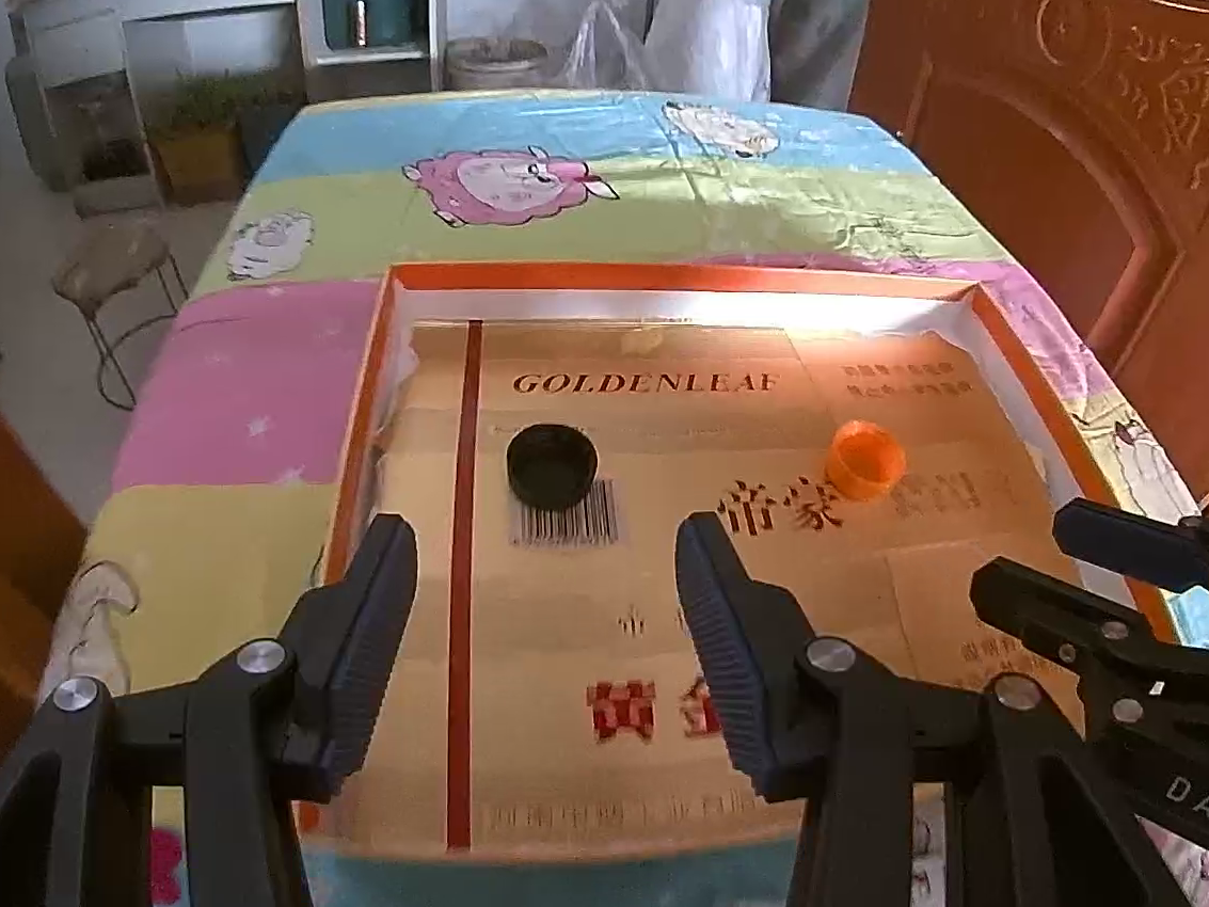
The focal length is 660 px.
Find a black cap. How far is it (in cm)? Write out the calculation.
Pixel: (554, 463)
Endpoints: (507, 466), (597, 466)
Apparent size = 597 - 507 = 90 px
True size ≈ 3.0 cm
Depth = focal length · true size / apparent size = 660 · 3.0 / 90 = 22.0 cm
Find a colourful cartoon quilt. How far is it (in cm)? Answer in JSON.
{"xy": [210, 530], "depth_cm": 21.0}
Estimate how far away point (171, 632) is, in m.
0.179
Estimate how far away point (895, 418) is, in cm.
25.9
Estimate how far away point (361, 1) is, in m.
1.408
